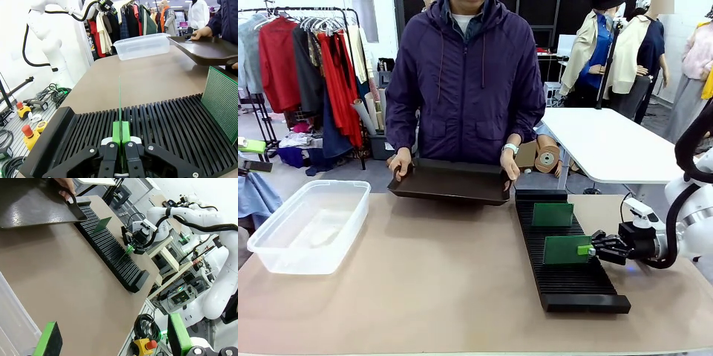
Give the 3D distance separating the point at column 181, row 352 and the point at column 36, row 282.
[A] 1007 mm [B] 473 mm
[B] 473 mm
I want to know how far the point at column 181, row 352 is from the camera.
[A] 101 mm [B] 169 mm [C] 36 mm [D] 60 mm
[A] 101 mm
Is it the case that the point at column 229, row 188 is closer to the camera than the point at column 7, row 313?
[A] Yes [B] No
[B] No
